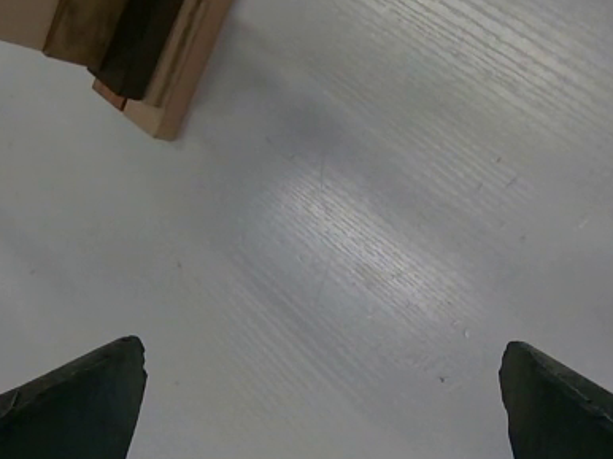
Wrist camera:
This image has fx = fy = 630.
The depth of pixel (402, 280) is 27.7 centimetres.
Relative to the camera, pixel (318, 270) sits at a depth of 30.3 centimetres.
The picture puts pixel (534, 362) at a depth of 12.1 centimetres.
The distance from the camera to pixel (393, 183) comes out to 28.0 centimetres.
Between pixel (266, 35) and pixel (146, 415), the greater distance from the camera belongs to pixel (146, 415).
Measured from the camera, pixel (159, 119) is 34.1 centimetres away.
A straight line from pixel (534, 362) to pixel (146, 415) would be 29.8 centimetres long.
